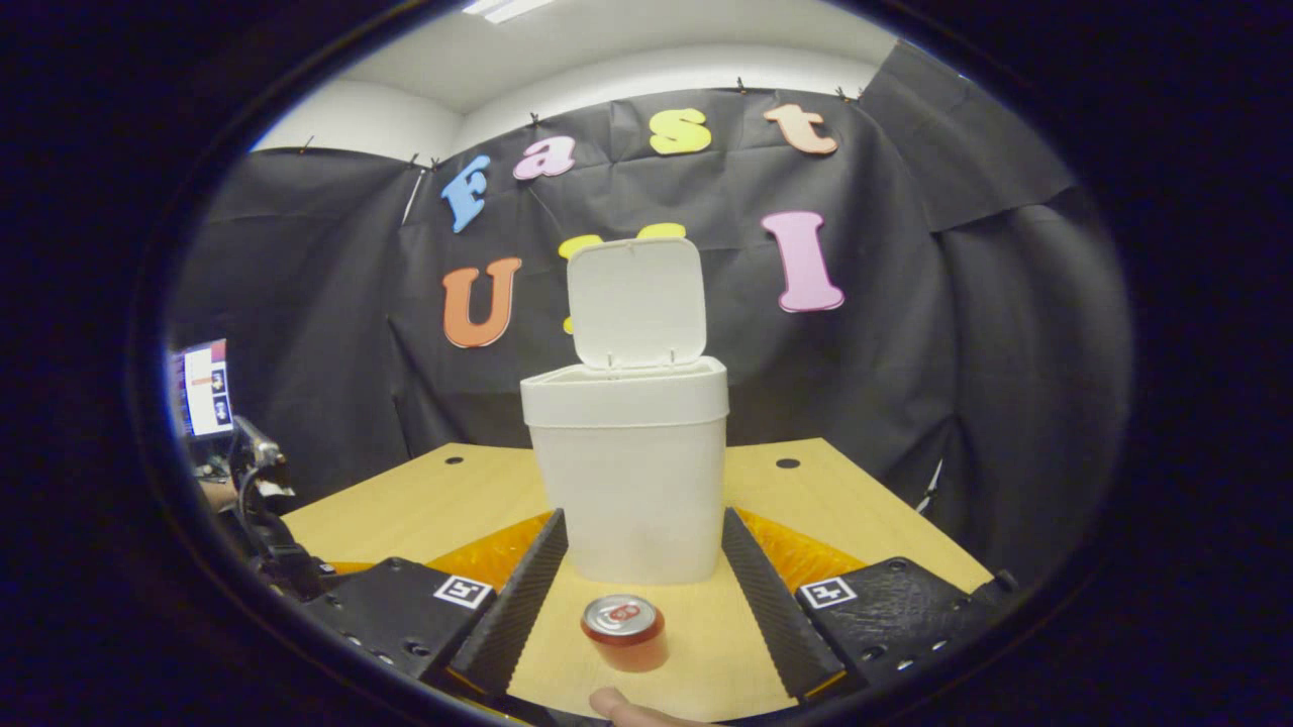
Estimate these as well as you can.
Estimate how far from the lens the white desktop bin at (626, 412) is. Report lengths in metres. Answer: 0.271 metres
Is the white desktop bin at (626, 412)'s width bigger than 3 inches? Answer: yes
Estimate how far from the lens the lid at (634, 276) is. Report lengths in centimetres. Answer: 43.6 centimetres
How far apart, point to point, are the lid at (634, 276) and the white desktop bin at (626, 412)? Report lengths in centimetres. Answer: 25.5 centimetres
